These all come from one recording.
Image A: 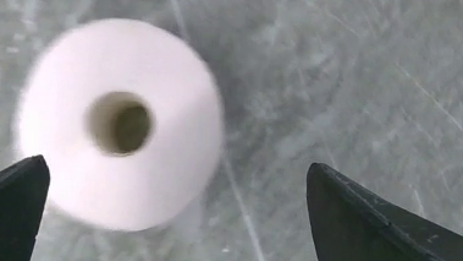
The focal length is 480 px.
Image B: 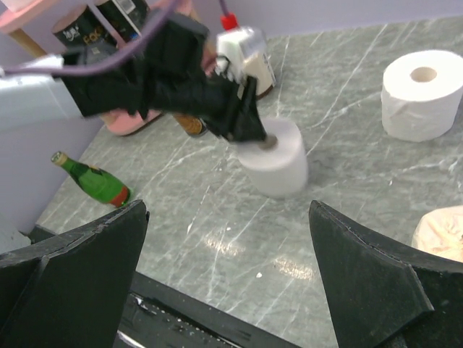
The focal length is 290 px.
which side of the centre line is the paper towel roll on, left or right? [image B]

Right

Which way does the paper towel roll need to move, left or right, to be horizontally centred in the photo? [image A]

Right

